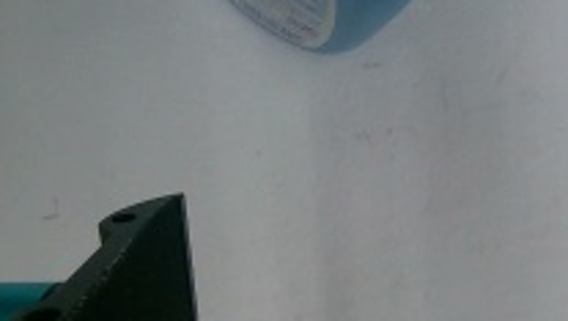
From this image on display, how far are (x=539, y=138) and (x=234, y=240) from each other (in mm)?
127

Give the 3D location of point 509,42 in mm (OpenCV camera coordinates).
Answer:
(89, -47, 227)

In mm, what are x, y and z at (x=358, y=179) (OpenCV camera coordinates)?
(29, 7, 227)

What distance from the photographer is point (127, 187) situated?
0.224m

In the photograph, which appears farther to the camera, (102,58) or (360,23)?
(102,58)

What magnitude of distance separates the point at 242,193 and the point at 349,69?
6.1cm

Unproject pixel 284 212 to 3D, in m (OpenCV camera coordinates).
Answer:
(0.001, 0.020, 0.227)

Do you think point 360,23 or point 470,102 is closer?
point 360,23

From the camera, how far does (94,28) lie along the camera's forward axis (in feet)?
0.726

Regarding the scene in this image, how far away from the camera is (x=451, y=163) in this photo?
229mm

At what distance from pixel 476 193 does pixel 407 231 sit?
32mm

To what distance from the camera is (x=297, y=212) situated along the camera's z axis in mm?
227

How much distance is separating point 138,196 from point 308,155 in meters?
0.064

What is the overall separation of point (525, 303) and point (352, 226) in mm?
80

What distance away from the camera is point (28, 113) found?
222mm

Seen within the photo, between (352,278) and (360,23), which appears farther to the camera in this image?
(352,278)

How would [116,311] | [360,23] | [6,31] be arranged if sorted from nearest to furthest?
[116,311]
[360,23]
[6,31]

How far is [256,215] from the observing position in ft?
0.743

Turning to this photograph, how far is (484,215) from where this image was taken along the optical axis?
0.230m

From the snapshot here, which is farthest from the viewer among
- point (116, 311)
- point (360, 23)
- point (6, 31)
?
point (6, 31)

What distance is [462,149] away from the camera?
0.229 metres

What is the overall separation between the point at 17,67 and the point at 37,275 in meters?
0.074

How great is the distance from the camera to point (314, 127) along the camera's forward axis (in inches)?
8.89
